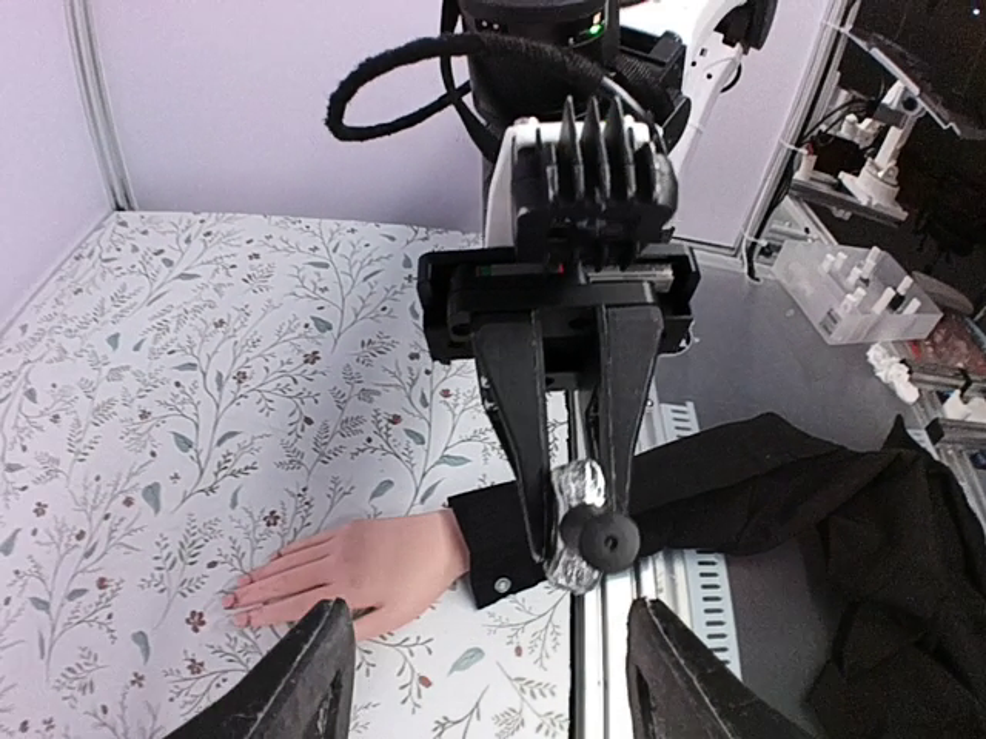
Is the black garment at pixel column 734, row 488 to the gripper's left or to its right?
A) right B) left
A
How far forward must the end effector still travel before its fingertips draw level with the black garment at pixel column 734, row 488?
A) 17.5 inches B) 9.7 inches
B
